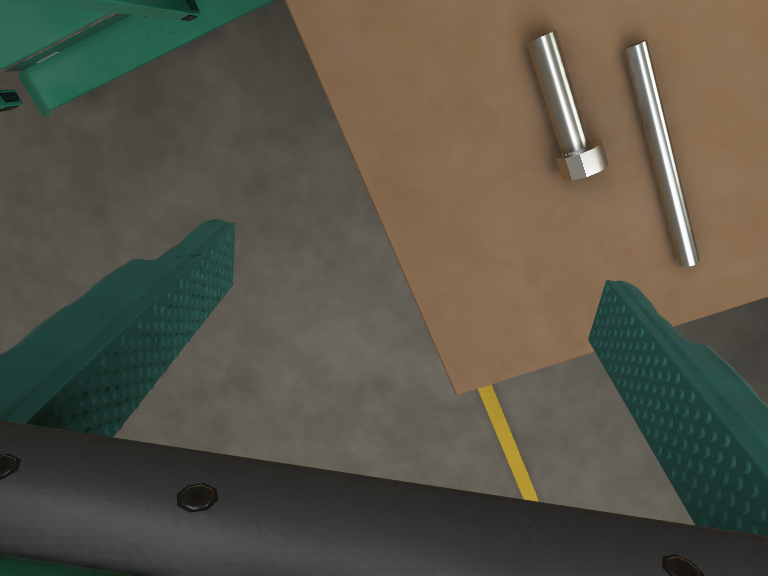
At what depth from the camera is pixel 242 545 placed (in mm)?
65

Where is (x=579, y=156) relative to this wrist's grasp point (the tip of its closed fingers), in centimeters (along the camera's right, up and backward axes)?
(13.2, 9.4, -22.4)

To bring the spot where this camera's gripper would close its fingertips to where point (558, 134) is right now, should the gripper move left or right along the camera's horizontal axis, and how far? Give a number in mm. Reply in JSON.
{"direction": "right", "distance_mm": 121}

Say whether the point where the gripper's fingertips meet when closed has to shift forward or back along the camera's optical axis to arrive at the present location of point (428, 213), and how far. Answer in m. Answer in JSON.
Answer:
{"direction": "forward", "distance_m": 0.283}

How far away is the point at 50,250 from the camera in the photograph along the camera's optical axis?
150.3 cm

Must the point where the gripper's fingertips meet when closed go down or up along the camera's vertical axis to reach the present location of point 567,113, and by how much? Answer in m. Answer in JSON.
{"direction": "up", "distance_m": 0.127}

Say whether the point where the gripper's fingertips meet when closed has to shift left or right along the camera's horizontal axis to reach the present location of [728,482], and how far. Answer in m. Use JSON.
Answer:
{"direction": "right", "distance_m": 0.059}

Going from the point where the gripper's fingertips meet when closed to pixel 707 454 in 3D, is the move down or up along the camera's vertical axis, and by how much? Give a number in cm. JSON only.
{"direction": "down", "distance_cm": 3.8}

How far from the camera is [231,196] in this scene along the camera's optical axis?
1.419 meters

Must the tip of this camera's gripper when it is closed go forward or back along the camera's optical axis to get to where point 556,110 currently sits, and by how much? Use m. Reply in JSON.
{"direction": "forward", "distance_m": 0.227}

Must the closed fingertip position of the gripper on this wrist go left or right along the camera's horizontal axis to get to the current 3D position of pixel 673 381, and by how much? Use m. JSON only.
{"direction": "right", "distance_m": 0.061}

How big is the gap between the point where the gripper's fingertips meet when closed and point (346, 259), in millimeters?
1261

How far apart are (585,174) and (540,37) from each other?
10.3cm

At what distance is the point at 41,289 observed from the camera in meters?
1.548

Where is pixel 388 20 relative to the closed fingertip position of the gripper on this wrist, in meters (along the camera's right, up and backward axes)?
(-0.008, 0.197, -0.229)

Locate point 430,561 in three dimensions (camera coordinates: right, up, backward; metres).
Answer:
(0.005, -0.031, -0.066)

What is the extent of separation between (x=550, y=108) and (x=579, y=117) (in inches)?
0.88

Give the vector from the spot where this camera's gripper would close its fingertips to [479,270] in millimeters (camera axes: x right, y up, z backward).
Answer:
(71, 13, -300)

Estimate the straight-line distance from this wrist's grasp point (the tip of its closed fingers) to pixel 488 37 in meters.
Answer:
0.301

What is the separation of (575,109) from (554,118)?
0.052 ft
